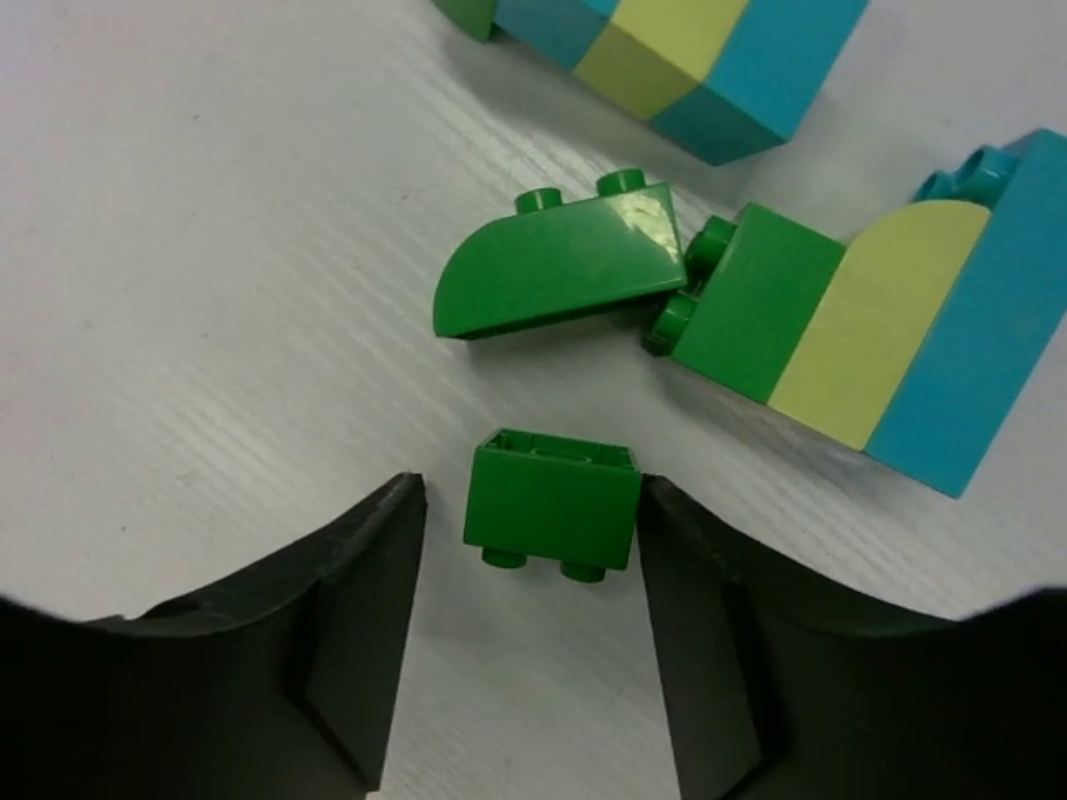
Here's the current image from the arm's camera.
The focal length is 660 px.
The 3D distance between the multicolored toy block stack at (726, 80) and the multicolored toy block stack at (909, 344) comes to 5.4 centimeters.
